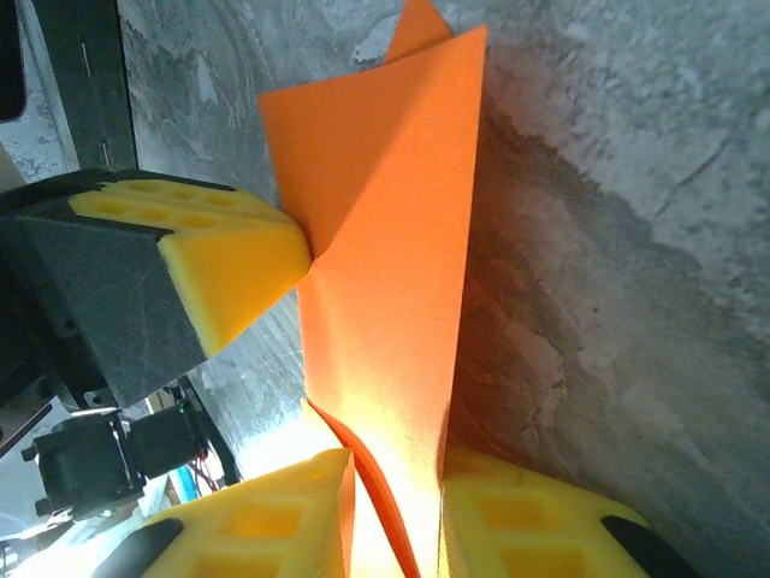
move to the orange paper @ [373, 147] in tool frame: 4 mm left, then 57 mm up, then 32 mm forward
